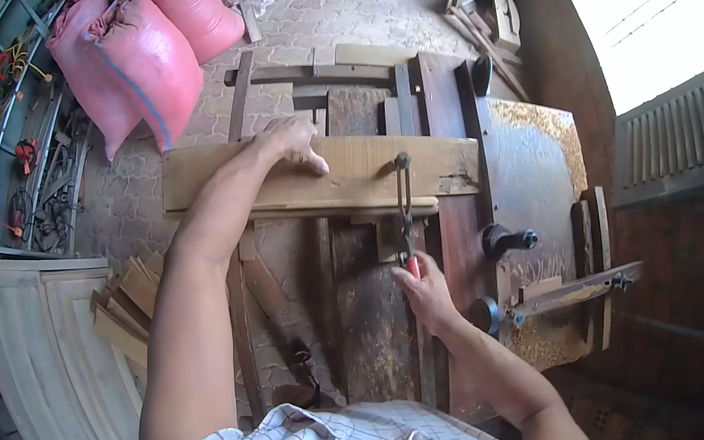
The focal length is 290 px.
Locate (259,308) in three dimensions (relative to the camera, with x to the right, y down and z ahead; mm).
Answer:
(-441, 410, 1283)

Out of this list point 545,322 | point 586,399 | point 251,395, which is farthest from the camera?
point 586,399

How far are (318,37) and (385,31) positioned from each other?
16.31 inches

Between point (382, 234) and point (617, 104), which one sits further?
point (617, 104)

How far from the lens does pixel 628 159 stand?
0.74 meters

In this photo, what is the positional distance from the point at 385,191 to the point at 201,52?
4.486ft

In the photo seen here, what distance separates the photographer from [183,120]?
3.999 feet

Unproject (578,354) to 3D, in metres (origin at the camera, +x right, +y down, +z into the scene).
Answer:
(0.630, 0.403, 0.591)

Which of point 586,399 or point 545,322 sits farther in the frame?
point 586,399

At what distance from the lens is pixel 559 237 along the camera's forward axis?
649 mm

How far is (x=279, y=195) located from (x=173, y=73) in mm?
985

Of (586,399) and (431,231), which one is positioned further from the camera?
(586,399)

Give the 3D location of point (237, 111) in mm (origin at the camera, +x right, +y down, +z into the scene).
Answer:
(-266, -239, 598)

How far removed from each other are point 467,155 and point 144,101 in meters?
1.43

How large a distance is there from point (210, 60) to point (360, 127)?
1.39m

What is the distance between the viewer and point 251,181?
1.266 feet

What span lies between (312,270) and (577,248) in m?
1.07

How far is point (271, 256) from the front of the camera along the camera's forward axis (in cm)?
130.9

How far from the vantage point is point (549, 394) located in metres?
0.29

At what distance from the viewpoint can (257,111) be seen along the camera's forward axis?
1.40 m

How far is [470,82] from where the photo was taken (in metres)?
0.62

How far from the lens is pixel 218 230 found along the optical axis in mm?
320

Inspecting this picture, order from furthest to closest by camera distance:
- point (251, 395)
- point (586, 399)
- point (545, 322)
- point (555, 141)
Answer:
point (586, 399) > point (555, 141) > point (545, 322) > point (251, 395)
